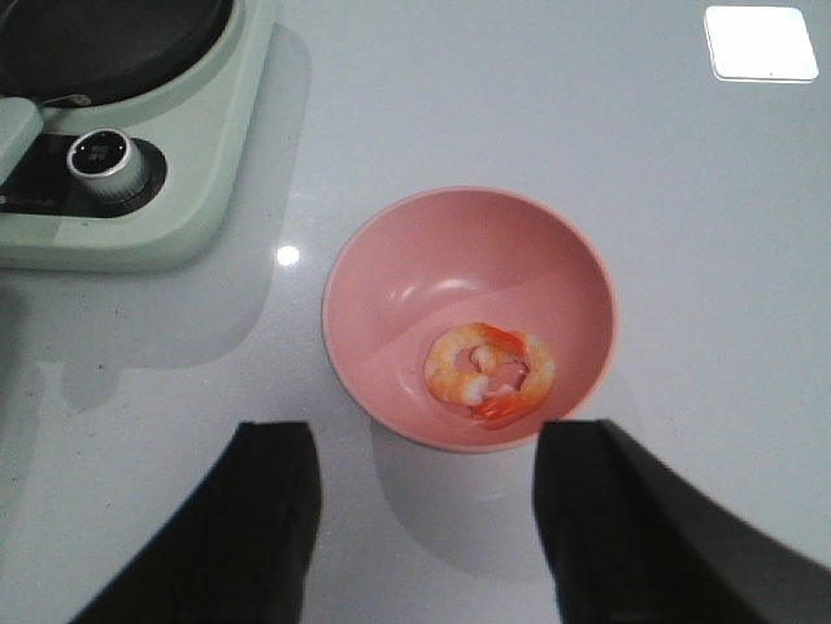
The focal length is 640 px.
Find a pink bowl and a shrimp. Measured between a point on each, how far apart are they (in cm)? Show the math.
Pink bowl: pixel (465, 254), depth ≈ 34.1 cm
Shrimp: pixel (457, 386), depth ≈ 32.1 cm
Offset in the image plane ≈ 6.8 cm
Depth offset = 34.1 - 32.1 = 2.0 cm
Distance = √(offset in the image plane² + depth offset²) = √(6.8² + 2.0²) = 7.1 cm
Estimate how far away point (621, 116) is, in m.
0.421
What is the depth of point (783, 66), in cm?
43.6
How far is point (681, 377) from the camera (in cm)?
33.6
